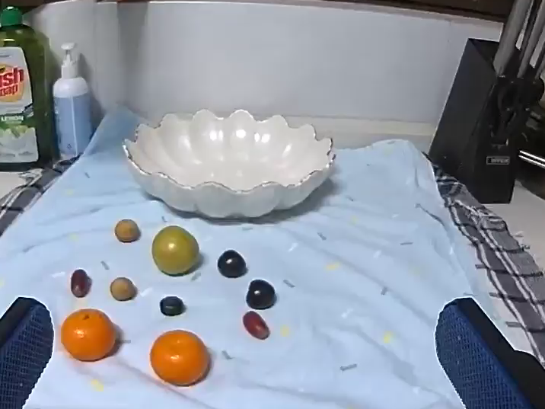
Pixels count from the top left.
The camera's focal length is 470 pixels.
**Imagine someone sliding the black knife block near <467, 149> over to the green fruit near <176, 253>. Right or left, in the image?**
left

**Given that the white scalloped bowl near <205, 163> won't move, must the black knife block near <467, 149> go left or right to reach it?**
left

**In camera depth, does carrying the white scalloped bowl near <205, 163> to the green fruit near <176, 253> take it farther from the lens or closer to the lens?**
closer

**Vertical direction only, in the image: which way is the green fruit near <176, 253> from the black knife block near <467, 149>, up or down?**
down

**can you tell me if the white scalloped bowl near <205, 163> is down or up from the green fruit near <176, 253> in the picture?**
up

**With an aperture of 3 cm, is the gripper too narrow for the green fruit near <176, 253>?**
yes

